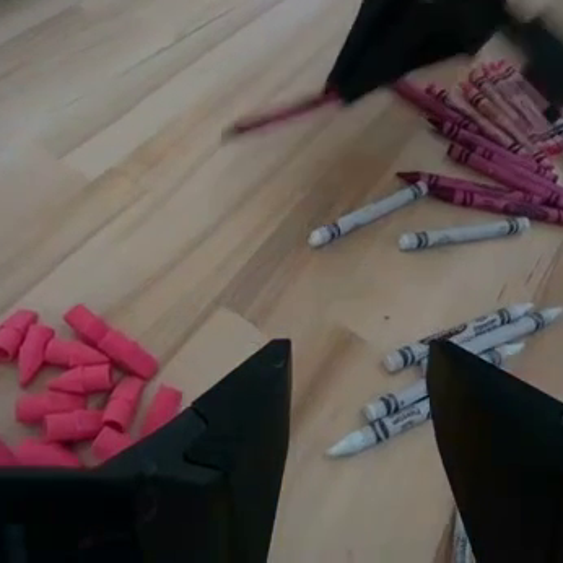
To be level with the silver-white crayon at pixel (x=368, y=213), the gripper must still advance 7.3 inches.
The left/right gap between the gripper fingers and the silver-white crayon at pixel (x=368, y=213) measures 0.7 inches to the right.
